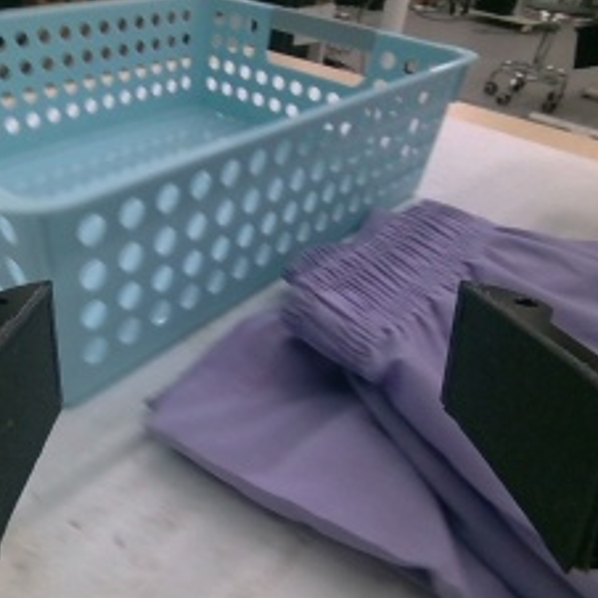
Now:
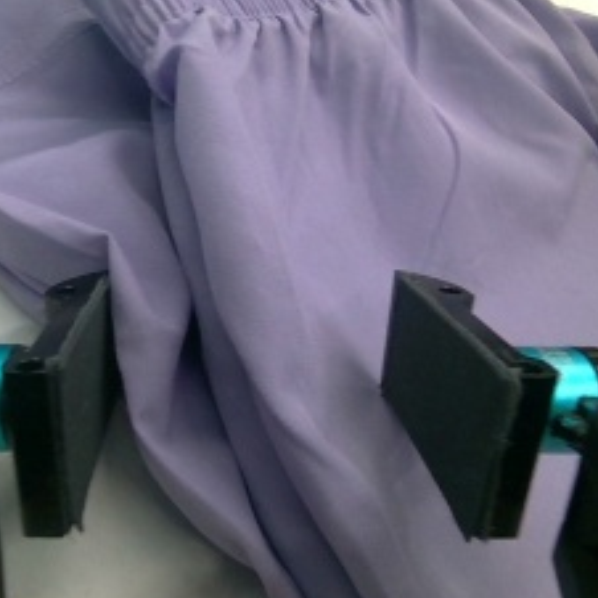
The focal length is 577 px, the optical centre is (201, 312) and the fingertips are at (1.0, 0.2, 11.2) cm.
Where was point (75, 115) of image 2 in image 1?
[301, 397]
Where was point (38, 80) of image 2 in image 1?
[271, 381]
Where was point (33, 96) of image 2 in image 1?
[272, 392]
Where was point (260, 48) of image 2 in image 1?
[414, 336]
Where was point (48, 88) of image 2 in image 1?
[279, 384]
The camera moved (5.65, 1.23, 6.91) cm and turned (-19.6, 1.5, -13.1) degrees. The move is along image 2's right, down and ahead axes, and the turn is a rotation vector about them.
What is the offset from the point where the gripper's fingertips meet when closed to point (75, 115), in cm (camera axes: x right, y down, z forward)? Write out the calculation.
Same point in image 1: (301, 397)
Lens distortion: small
Without the rotation = (301, 397) rotated by (19.6, -1.5, 13.1) degrees = (287, 218)
Shift in x = 287 - 75 = 212 px
Pixels from centre = 287 - 201 = 86 px
Depth = (focal length * move right - pixels from centre * move ahead) / shift = (577 * 5.65 - 86 * 6.91) / 212 = (3260.05 - 594.26) / 212 = 2665.79 / 212 = 12.6 cm
Right of the camera = (x - centre x) * depth / focal length = (75 - 201) * 12.6 / 577 = -2.8 cm
Down from the camera = (y - centre y) * depth / focal length = (115 - 312) * 12.6 / 577 = -4.3 cm
From the fingertips = (right, down, depth) - fingertips = (-2.8, -4.3, 12.6) - (1.0, 0.2, 11.2) = (-3.8, -4.5, 1.4) cm
Between the fingers? no
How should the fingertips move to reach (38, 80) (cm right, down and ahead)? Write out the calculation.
Same point in image 1: (271, 381)
Lens distortion: small
Without the rotation = (271, 381) rotated by (19.6, -1.5, 13.1) degrees = (262, 196)
Shift in x = 262 - 38 = 224 px
Pixels from centre = 262 - 201 = 61 px
Depth = (focal length * move right - pixels from centre * move ahead) / shift = (577 * 5.65 - 61 * 6.91) / 224 = (3260.05 - 421.51) / 224 = 2838.54 / 224 = 12.7 cm
Right of the camera = (x - centre x) * depth / focal length = (38 - 201) * 12.7 / 577 = -3.6 cm
Down from the camera = (y - centre y) * depth / focal length = (80 - 312) * 12.7 / 577 = -5.1 cm
From the fingertips = (right, down, depth) - fingertips = (-3.6, -5.1, 12.7) - (1.0, 0.2, 11.2) = (-4.6, -5.3, 1.5) cm
Between the fingers? no
